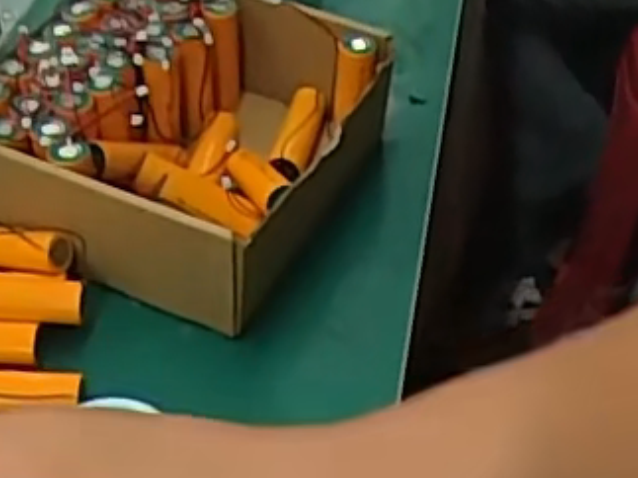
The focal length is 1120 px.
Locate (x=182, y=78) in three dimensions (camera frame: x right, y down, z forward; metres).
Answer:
(-0.078, -0.093, 0.646)

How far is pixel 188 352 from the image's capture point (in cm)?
57.0

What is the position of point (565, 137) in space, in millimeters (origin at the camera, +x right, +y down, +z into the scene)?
(346, -142, 1566)

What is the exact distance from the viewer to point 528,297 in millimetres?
1666

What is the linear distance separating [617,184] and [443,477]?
1242 mm

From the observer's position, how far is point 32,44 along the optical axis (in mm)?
624

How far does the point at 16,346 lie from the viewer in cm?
54.3

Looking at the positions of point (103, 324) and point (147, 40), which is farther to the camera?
point (147, 40)

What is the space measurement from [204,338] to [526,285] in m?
1.15

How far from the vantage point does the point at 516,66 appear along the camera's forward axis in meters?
1.43

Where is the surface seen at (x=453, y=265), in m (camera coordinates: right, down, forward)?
(0.201, 0.040, 1.674)

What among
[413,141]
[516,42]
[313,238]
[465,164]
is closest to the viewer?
[313,238]

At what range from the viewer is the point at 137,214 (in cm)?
54.0

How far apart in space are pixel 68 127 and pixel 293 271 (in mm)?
139

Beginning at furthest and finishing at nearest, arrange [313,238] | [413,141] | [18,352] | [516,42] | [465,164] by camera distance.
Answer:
[465,164]
[516,42]
[413,141]
[313,238]
[18,352]

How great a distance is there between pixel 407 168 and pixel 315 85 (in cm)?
7.7

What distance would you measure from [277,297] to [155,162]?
0.10 meters

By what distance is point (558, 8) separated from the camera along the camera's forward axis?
4.595 feet

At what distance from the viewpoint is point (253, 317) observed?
58.0 cm

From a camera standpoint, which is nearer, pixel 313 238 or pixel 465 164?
pixel 313 238

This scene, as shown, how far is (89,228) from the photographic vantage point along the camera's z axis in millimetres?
558

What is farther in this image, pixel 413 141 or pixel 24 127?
pixel 413 141

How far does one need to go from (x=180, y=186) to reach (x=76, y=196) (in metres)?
0.06
